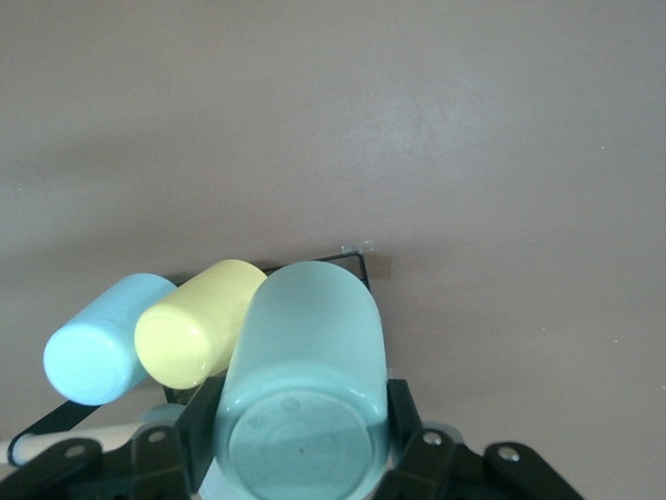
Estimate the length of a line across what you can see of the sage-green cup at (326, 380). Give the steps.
Actual size ≈ 5.5 cm
Edges: (225, 380), (387, 380)
Size in pixels = 387 - 225 = 162 px
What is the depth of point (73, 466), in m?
0.10
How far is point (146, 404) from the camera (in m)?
0.43
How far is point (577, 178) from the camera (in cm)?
36.6
